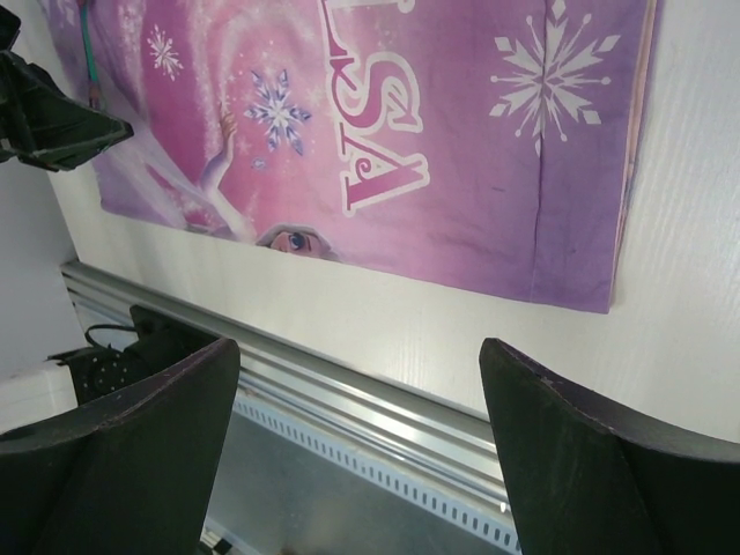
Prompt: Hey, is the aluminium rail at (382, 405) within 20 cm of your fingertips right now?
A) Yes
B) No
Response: B

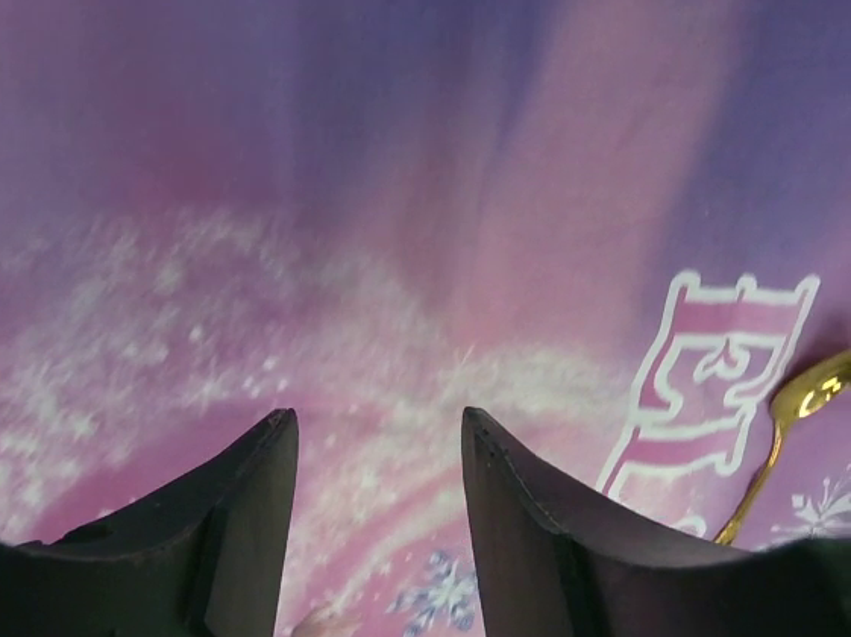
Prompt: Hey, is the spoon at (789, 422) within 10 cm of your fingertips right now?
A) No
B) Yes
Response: A

